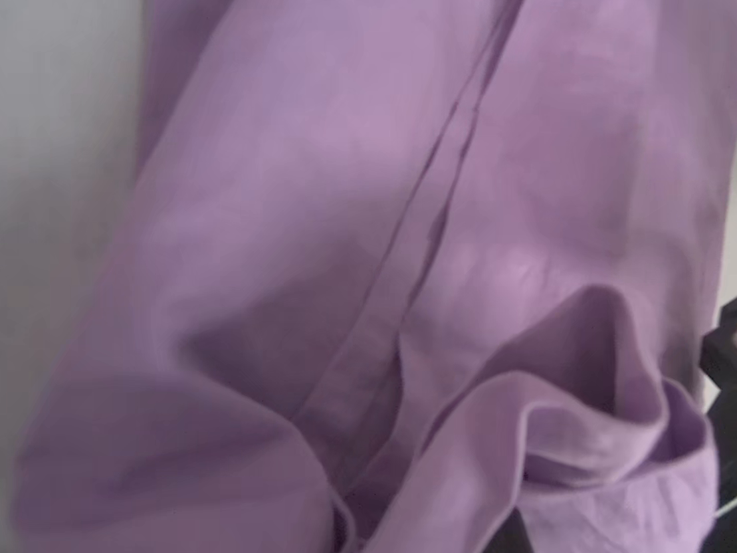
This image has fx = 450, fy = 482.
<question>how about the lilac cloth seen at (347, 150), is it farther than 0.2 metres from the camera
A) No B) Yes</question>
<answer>A) No</answer>
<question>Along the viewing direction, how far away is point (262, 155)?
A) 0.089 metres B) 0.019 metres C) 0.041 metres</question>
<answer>A) 0.089 metres</answer>
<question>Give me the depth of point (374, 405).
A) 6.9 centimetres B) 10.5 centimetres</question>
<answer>B) 10.5 centimetres</answer>
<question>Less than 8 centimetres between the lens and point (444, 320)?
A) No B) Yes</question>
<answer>A) No</answer>
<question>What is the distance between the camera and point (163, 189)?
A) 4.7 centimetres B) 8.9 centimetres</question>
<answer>B) 8.9 centimetres</answer>
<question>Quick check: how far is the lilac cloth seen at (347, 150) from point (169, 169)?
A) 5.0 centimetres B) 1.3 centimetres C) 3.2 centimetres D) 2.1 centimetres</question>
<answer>C) 3.2 centimetres</answer>
